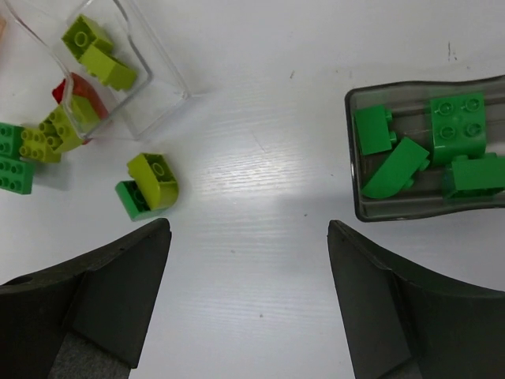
Query: is the yellow-green lego at <150, 170> on the gripper's right side
Answer in JSON.
Result: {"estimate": false}
Query: is the green brick at <407, 159> on the gripper's right side
Answer in JSON.
Result: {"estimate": true}
Query: How far in the gripper's pointing direction does the yellow-green lego at <150, 170> lie beyond the fingertips? I need it in m. Round it. Answer in JSON.
Result: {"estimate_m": 0.10}
Query: Would the hand remain short of the green brick at <407, 159> following a 0.097 metres forward move along its axis? Answer in JSON.
Result: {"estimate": false}
